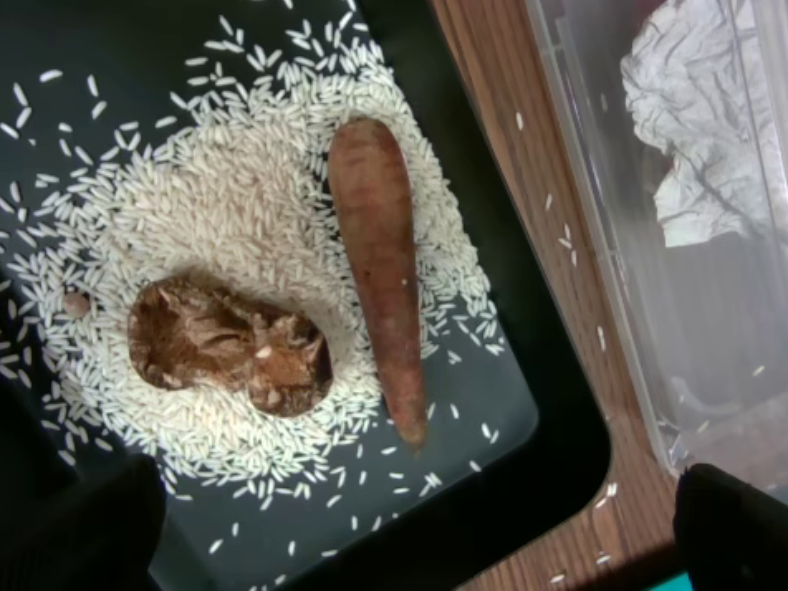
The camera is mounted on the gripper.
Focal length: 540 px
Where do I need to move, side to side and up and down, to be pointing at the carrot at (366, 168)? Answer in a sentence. I'd say 1.7 centimeters left and 3.2 centimeters up.
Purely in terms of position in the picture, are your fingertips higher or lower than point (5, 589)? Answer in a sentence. The fingertips are higher in the picture.
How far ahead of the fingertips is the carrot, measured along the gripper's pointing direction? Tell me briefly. Around 10.3 centimeters to go.
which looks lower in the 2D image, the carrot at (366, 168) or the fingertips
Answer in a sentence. In the 2D image, the fingertips appear lower than the carrot at (366, 168).
